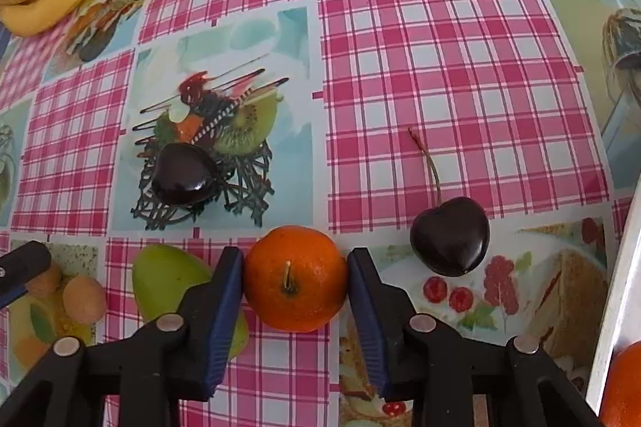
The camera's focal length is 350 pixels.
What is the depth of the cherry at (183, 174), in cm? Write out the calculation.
Physical size ≈ 2.9 cm
Edge pixels: (154, 168), (218, 183)
Size in pixels = √((218 - 154)² + (183 - 168)²) = 66 px
Depth = focal length · physical size / size in pixels = 350 · 2.9 / 66 = 15.4 cm
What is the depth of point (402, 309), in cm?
8.3
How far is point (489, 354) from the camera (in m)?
0.07
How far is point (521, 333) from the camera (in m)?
0.10
